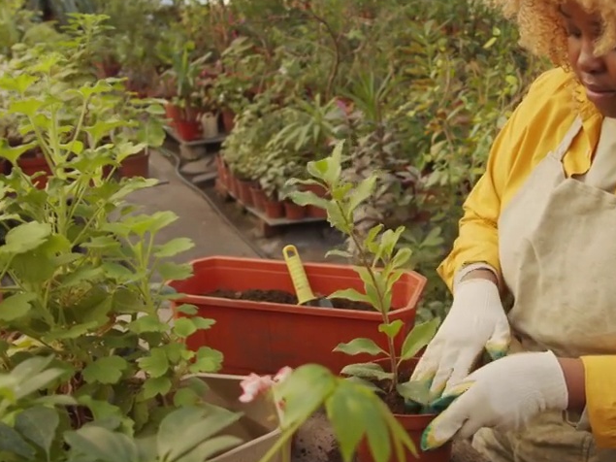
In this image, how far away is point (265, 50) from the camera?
5.01 meters

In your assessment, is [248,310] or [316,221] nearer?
[248,310]

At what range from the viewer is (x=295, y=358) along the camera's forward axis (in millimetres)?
1531

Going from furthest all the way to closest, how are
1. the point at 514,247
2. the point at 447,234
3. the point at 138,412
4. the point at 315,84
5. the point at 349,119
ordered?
the point at 315,84 > the point at 349,119 > the point at 447,234 > the point at 514,247 > the point at 138,412

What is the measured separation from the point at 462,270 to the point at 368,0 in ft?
16.5

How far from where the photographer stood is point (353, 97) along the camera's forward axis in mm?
3626

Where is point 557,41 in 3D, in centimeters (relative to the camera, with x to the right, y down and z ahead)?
(38, -29, 122)

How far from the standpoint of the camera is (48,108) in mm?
1259

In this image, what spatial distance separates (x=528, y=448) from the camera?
1354 millimetres

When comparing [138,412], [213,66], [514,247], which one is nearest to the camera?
[138,412]

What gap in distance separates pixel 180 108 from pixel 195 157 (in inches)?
12.4

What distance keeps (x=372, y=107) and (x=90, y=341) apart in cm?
247

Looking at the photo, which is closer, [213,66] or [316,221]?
[316,221]

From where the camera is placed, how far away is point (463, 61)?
341cm

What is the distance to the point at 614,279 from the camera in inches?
45.4

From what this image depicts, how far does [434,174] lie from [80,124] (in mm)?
1571

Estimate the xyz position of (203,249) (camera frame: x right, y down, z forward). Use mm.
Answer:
(-429, 76, 3522)

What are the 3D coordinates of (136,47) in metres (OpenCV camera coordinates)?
(-1.24, -1.35, 6.16)

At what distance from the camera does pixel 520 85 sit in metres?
2.69

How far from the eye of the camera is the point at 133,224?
1.04 m

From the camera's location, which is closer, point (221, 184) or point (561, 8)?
point (561, 8)

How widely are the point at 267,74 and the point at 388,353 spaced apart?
3615mm

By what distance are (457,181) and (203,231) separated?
1.56 meters
